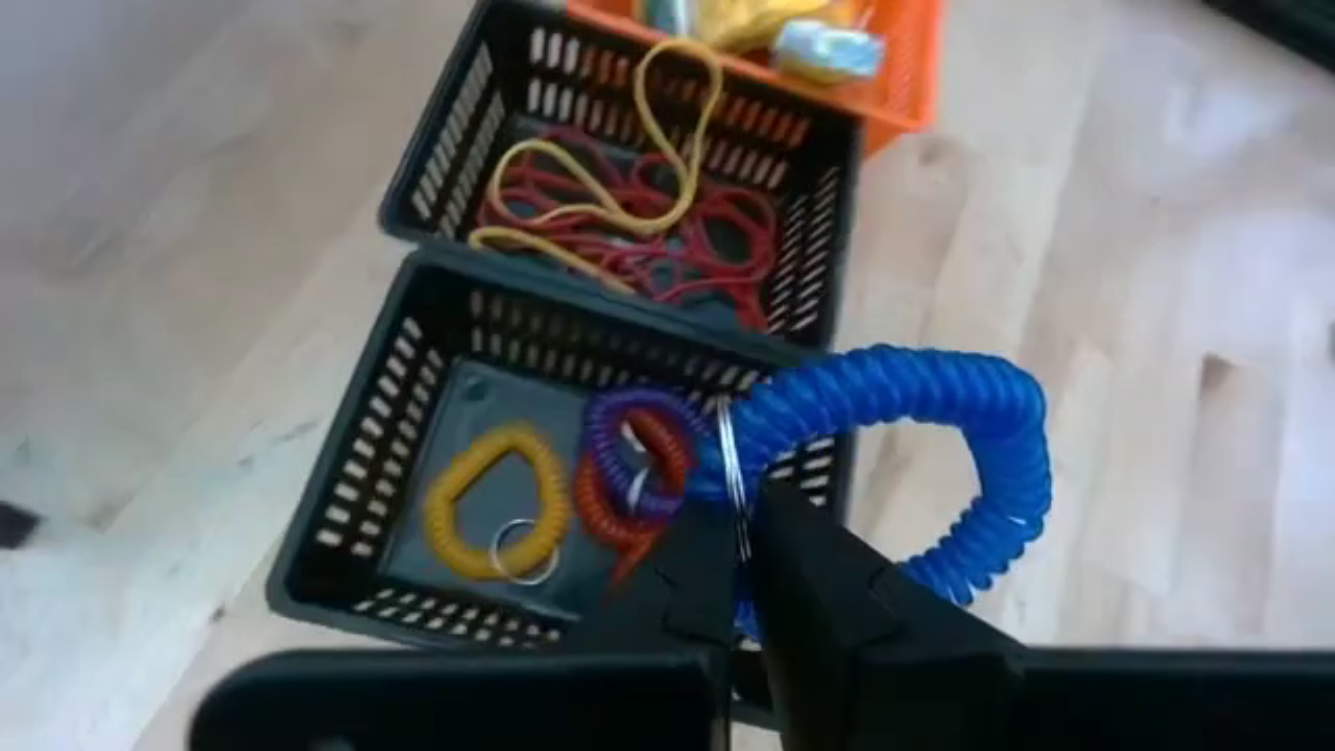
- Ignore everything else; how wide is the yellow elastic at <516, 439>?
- 51 mm.
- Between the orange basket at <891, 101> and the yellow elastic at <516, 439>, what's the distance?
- 212 mm.
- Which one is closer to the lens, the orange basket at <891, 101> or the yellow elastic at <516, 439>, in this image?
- The yellow elastic.
